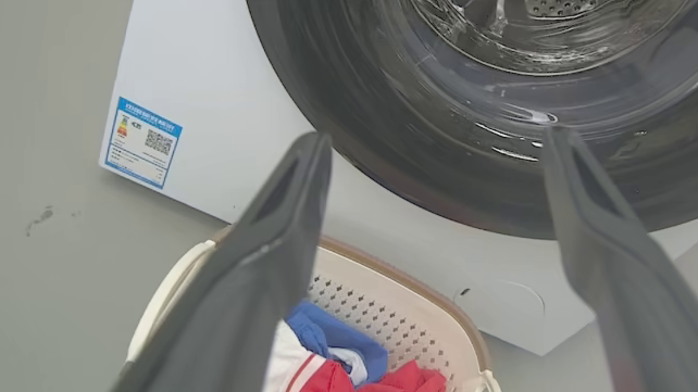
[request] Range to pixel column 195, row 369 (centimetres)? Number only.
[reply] 7.1
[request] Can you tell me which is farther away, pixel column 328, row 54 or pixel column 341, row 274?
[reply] pixel column 341, row 274
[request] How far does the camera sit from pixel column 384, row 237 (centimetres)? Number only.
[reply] 63.0
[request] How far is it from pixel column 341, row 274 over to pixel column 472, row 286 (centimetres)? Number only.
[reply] 17.2
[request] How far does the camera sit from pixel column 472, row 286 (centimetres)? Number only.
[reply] 65.5
